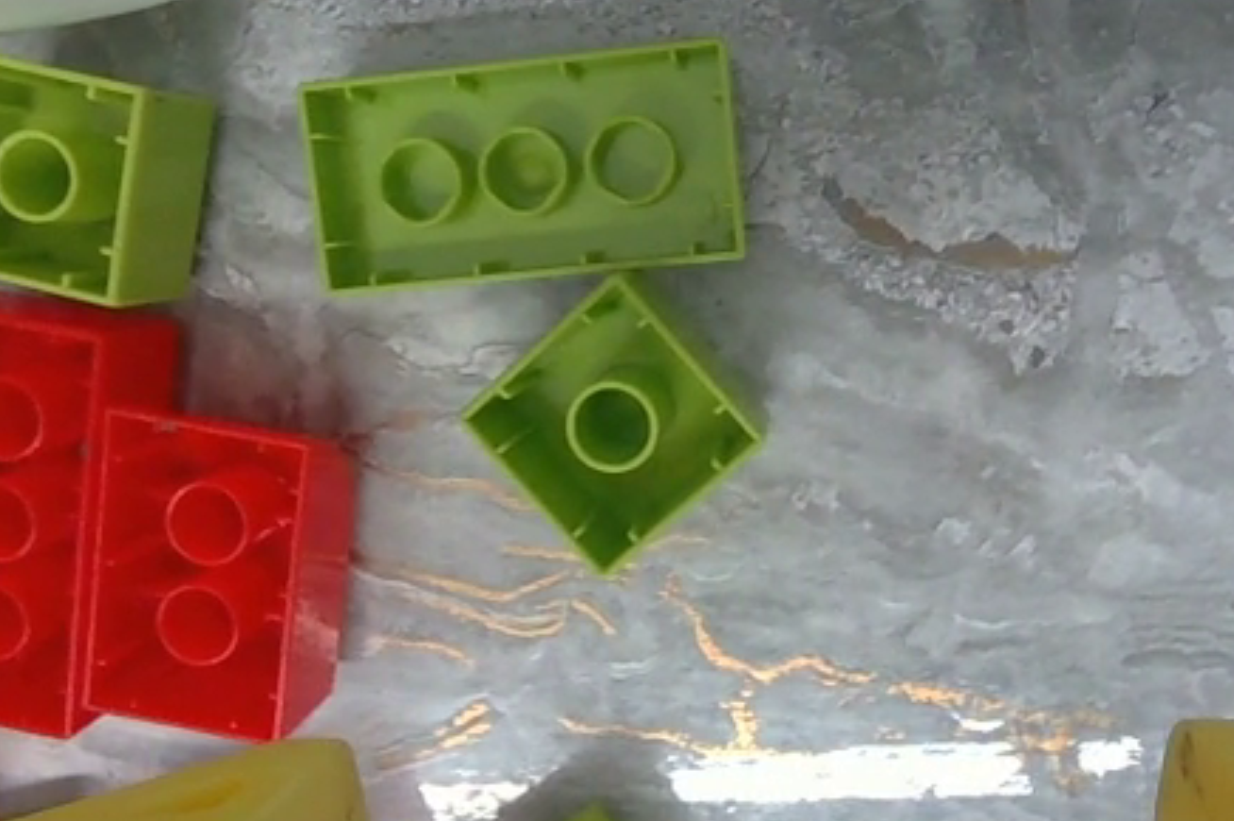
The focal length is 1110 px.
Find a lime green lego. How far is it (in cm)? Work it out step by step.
Location: (60, 179)
Edges: (35, 287), (81, 74)
Span in the image = √((81 - 35)² + (287 - 74)²) = 218 px
Real span ≈ 3.1 cm
Depth = focal length × real span / span in the image = 1110 × 3.1 / 218 = 15.8 cm
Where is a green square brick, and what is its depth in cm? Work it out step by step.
Location: (615, 423)
Edges: (544, 341), (689, 503)
Span in the image = √((689 - 544)² + (503 - 341)²) = 217 px
Real span ≈ 3.4 cm
Depth = focal length × real span / span in the image = 1110 × 3.4 / 217 = 17.4 cm
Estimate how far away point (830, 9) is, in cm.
16.8
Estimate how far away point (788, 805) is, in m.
0.185
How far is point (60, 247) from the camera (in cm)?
16.5
